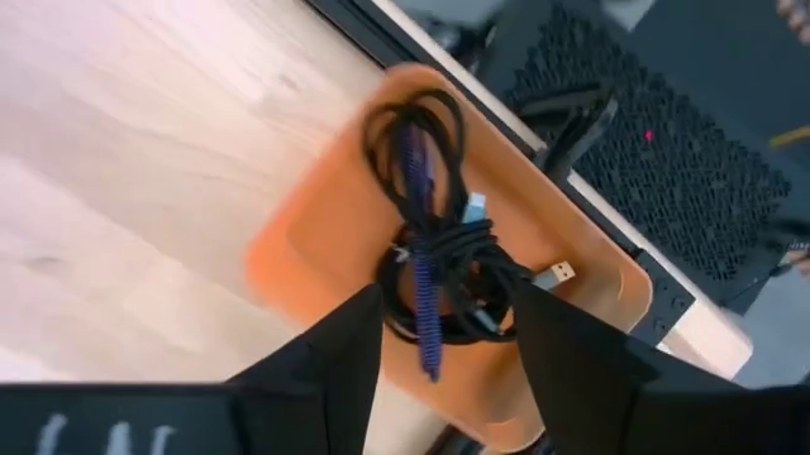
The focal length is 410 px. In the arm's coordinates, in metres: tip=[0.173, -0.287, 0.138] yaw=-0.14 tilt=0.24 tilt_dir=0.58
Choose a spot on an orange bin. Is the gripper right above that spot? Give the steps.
Orange bin: pixel (285, 258)
Going straight down, the gripper lands at: (383, 215)
Offset right in the image: about -0.057 m
Offset up in the image: about -0.024 m
Image right, in the arm's axes = (cos(yaw), sin(yaw)) = (cos(-0.14), sin(-0.14)) = (0.990, -0.140)
Image up, in the arm's axes = (-sin(yaw), cos(yaw)) = (0.140, 0.990)
Move = offset right * image right + offset up * image up = -0.057 * (0.990, -0.140) + (-0.024) * (0.140, 0.990) = (-0.060, -0.016) m
New position = tip + move = (0.173, -0.287) + (-0.060, -0.016) = (0.113, -0.303) m
Distance to move = sqrt((-0.060)^2 + (-0.016)^2) = 0.062 m
Lined up (within 0.02 m)? 0.062 >= 0.02, so no
